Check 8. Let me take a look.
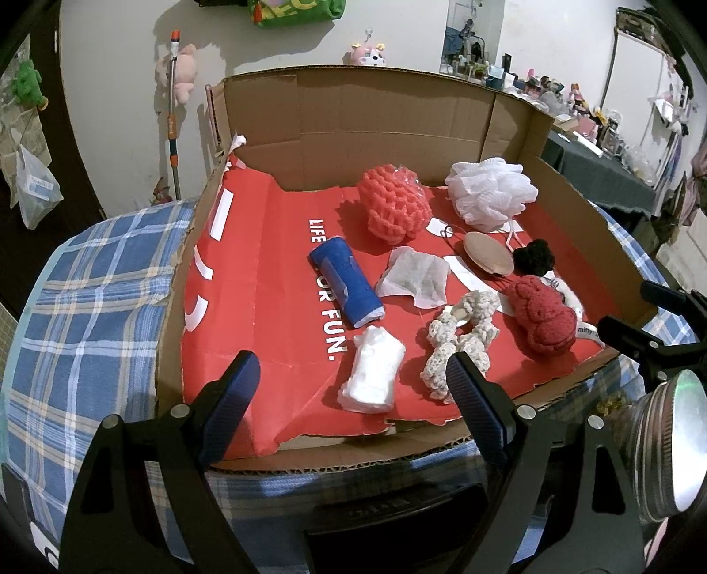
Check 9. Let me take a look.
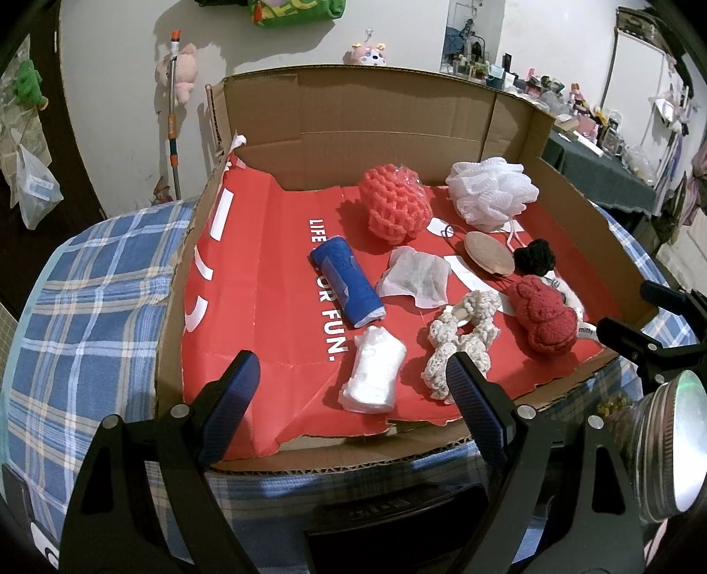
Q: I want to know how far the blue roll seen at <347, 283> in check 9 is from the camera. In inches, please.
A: 7.3
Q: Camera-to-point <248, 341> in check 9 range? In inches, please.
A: 5.9
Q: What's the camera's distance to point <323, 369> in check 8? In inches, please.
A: 6.3
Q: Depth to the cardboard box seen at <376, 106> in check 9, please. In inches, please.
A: 8.9
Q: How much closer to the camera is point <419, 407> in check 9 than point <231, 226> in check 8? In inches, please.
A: 2.1
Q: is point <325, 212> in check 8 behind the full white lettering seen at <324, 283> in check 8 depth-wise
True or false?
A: True.
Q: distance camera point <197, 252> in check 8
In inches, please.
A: 5.7
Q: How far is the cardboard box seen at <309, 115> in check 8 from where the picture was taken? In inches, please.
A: 8.7
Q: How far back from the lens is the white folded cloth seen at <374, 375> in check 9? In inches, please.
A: 5.4
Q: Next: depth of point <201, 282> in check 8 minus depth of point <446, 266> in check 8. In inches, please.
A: -2.0
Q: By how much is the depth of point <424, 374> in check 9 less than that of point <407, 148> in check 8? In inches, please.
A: 4.8
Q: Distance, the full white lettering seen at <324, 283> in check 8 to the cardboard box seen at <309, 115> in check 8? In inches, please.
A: 6.4
